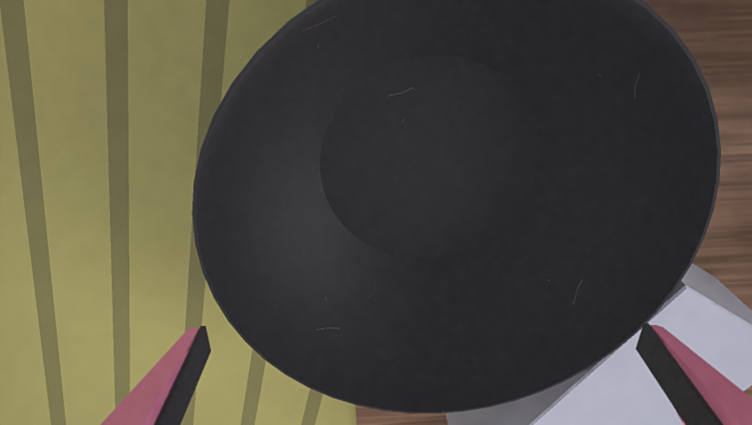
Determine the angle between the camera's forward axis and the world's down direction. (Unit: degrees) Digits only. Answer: 30
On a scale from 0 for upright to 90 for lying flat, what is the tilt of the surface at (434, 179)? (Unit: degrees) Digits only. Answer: 90
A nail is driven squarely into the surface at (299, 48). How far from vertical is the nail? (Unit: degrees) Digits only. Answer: 60
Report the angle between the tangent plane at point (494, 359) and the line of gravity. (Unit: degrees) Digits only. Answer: 19
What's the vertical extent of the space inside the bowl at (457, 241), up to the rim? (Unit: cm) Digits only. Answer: 5.5
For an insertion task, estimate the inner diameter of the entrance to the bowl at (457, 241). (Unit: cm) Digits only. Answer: 15.6
